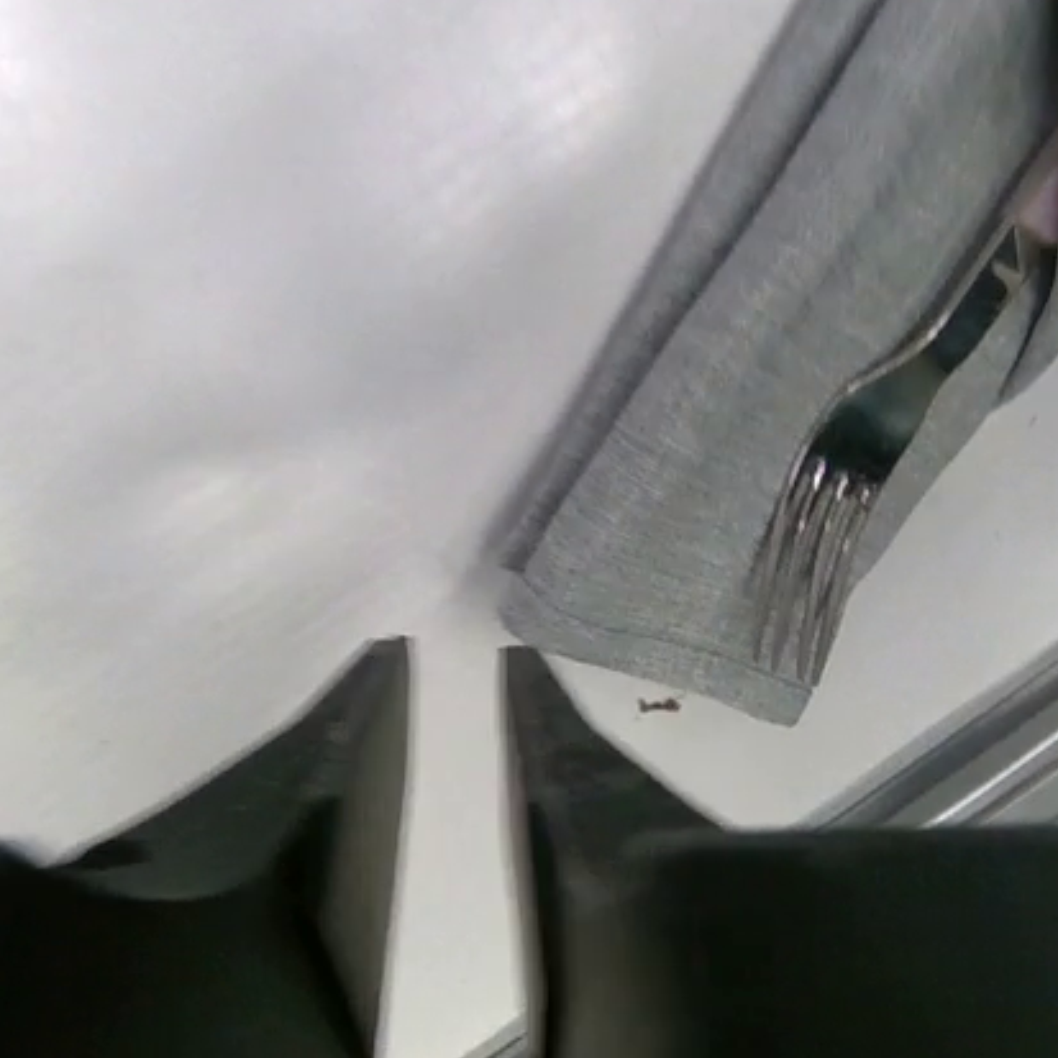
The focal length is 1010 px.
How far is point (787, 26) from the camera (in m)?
0.173
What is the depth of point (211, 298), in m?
0.164
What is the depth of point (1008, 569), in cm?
26.7
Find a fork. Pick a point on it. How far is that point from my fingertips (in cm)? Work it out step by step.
Where the fingertips would meet: pixel (454, 659), depth ≈ 14.9 cm
Fork: pixel (864, 431), depth ≈ 21.0 cm
Ahead = object depth - fingertip depth = 21.0 - 14.9 = 6.1 cm
Right of the fingertips ≈ 8.4 cm
Down from the fingertips ≈ -4.1 cm
Straight-line distance = √(ahead² + right² + down²) = √(6.1² + 8.4² + (-4.1)²) = 11.2 cm
